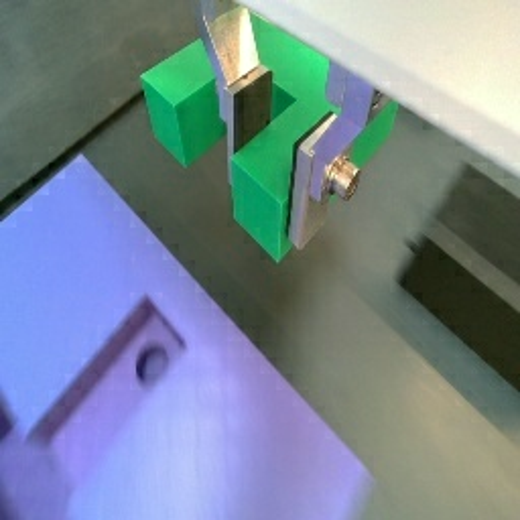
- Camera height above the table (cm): 21.7
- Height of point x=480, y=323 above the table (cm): 2.3
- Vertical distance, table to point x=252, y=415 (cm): 5.4
